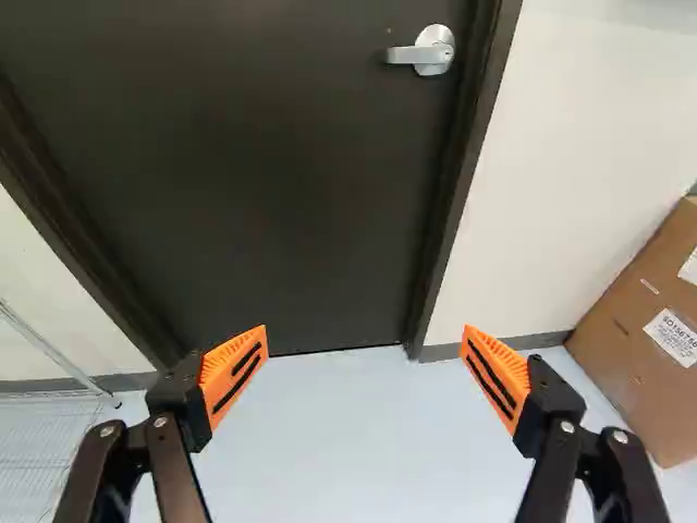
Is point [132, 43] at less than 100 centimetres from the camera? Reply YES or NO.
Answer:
YES
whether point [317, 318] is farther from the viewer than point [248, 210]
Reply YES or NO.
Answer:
YES
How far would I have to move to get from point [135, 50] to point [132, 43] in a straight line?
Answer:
1.2 centimetres
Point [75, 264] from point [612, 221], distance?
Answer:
146.2 centimetres
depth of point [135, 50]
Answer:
46.6 centimetres
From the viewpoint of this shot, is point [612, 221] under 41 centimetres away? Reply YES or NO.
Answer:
NO
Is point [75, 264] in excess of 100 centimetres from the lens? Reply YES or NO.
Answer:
NO
